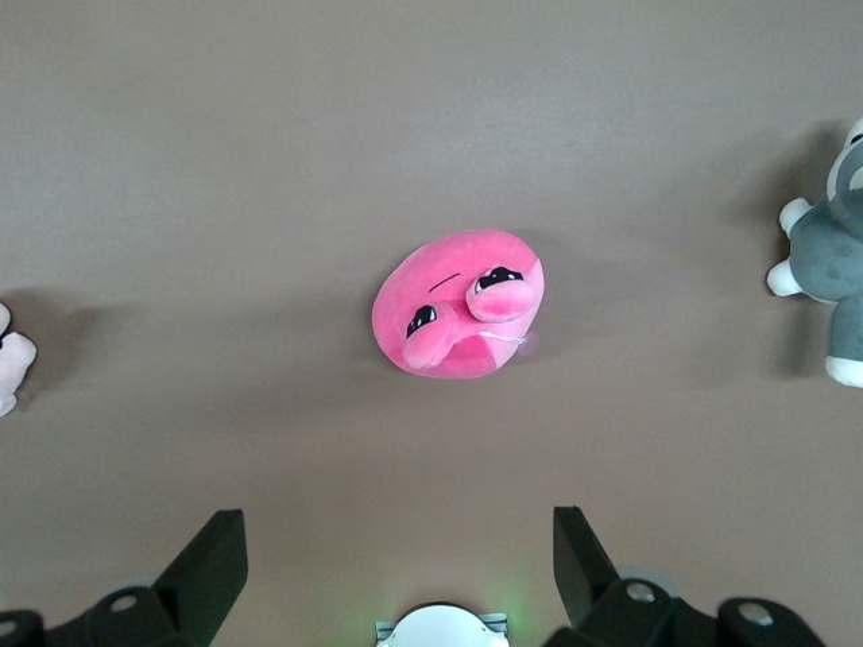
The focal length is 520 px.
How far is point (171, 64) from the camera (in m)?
0.576
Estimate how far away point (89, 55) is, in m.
0.576
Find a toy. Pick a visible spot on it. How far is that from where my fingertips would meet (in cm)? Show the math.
Where the fingertips would meet: at (400, 515), depth ~ 16.4 cm
Toy: at (453, 310), depth ~ 46.1 cm
Ahead = object depth - fingertip depth = 46.1 - 16.4 = 29.7 cm
Right of the fingertips ~ 2.7 cm
Down from the fingertips ~ -7.3 cm
Total distance = sqrt(ahead**2 + right**2 + down**2) = sqrt(29.7**2 + 2.7**2 + (-7.3)**2) = 30.7 cm
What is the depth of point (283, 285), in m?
0.627
